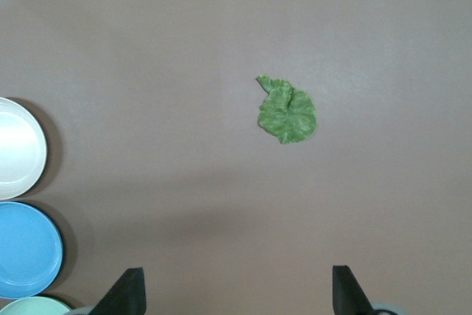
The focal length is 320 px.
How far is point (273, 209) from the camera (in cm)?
64.0
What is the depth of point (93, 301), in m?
0.642
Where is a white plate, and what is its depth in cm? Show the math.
Pixel: (20, 136)
Edges: (21, 105), (21, 194)
Apparent size = 194 − 105 = 89 px
Real size ≈ 16.8 cm
Depth = focal length × real size ÷ apparent size = 320 × 16.8 ÷ 89 = 60.4 cm
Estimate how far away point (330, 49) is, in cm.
61.0
